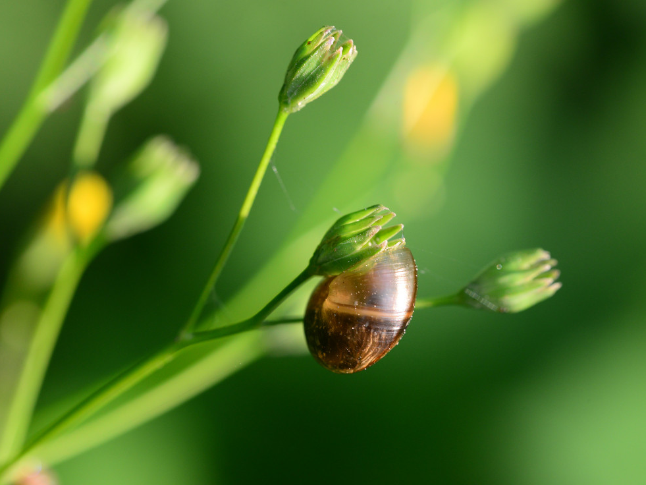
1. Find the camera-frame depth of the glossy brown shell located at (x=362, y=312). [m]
About 0.044 metres from the camera.
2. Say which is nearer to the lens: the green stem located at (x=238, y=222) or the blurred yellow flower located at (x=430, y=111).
Going with the green stem.
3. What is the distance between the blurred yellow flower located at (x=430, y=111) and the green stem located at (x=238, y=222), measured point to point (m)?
0.035 metres or so.
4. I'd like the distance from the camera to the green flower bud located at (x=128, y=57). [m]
Somewhere near 0.060 metres.
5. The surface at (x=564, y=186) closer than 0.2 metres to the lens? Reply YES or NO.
YES
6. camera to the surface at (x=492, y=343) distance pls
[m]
Depth: 0.082 metres.
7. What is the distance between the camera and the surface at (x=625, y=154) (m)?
Approximately 0.088 metres.
